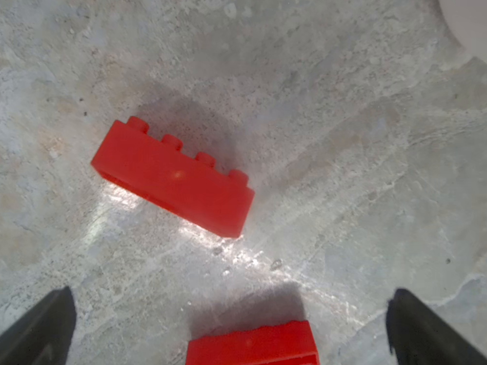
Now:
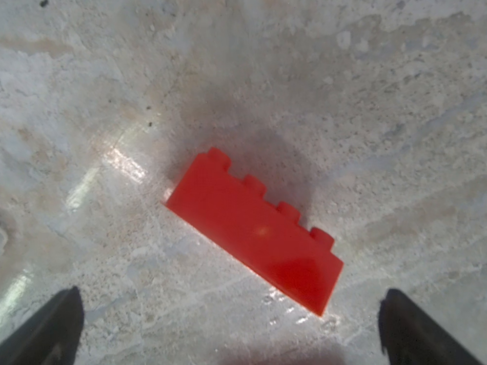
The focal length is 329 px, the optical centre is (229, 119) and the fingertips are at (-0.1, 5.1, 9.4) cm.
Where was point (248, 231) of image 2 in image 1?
[165, 177]
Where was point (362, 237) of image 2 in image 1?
[286, 177]
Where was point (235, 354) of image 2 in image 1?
[200, 310]
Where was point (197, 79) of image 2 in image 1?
[117, 67]
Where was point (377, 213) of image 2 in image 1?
[293, 153]
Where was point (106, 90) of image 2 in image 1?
[43, 91]
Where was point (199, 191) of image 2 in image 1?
[120, 153]
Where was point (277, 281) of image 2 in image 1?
[207, 224]
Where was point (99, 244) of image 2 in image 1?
[61, 230]
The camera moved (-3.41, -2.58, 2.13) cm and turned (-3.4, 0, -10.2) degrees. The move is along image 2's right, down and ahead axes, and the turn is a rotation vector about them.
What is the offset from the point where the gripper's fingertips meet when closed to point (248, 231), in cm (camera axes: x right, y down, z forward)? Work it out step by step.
Match in image 1: (165, 177)
Lens distortion: small
With the camera's turn undone = (165, 177) rotated by (3.4, 0, 10.2) degrees = (158, 145)
Shift in x = 158 - 248 = -90 px
Pixels from centre = 158 - 229 = -71 px
Depth = (focal length * move right - pixels from centre * move ahead) / shift = (329 * (-3.41) - (-71) * 2.13) / (-90) = (-1121.89 - (-151.23)) / (-90) = -970.66 / (-90) = 10.8 cm
Right of the camera ~ 0.6 cm
Down from the camera ~ 3.4 cm
From the fingertips = (right, down, depth) - fingertips = (0.6, 3.4, 10.8) - (-0.1, 5.1, 9.4) = (0.7, -1.7, 1.4) cm
Would closing now pinch that exact spot? no
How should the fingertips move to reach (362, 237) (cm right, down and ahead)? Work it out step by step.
Match in image 1: (286, 177)
Lens distortion: small
With the camera's turn undone = (286, 177) rotated by (3.4, 0, 10.2) degrees = (276, 166)
Shift in x = 276 - 362 = -86 px
Pixels from centre = 276 - 229 = 47 px
Depth = (focal length * move right - pixels from centre * move ahead) / shift = (329 * (-3.41) - 47 * 2.13) / (-86) = (-1121.89 - 100.11) / (-86) = -1222 / (-86) = 14.2 cm
Right of the camera ~ 5.8 cm
Down from the camera ~ 4.8 cm
From the fingertips = (right, down, depth) - fingertips = (5.8, 4.8, 14.2) - (-0.1, 5.1, 9.4) = (5.9, -0.3, 4.8) cm
Would closing now pinch that exact spot? no
